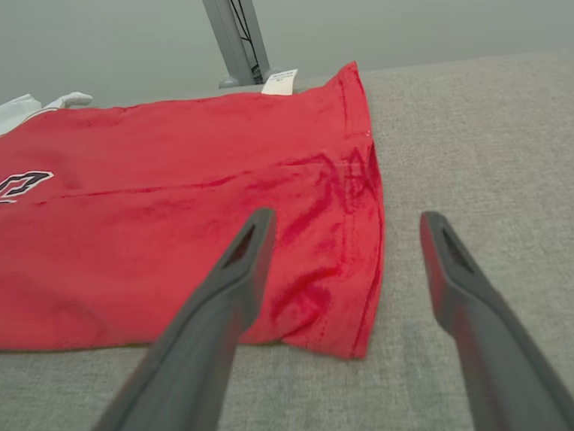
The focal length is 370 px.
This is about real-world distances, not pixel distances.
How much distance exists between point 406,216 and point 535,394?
0.127 metres

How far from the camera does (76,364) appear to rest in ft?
0.538

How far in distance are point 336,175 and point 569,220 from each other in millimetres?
114

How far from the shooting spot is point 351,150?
0.631ft

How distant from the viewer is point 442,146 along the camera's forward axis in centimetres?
21.0

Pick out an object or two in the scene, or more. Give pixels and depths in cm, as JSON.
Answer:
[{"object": "garment", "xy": [134, 234], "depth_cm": 20.6}]

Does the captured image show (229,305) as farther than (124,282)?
No

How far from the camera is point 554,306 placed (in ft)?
0.424

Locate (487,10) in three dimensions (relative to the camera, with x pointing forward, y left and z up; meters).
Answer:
(0.507, -0.306, 0.317)

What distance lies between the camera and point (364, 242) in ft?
0.528

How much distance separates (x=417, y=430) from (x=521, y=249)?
89 mm

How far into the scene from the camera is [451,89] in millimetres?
262

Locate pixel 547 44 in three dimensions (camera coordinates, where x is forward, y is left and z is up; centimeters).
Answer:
(52.4, -42.3, 28.2)

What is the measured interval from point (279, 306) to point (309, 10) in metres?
0.535

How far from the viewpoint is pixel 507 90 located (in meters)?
0.243

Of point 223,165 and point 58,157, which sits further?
point 58,157

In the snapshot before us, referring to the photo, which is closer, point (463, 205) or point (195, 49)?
point (463, 205)

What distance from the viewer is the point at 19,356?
0.571 ft
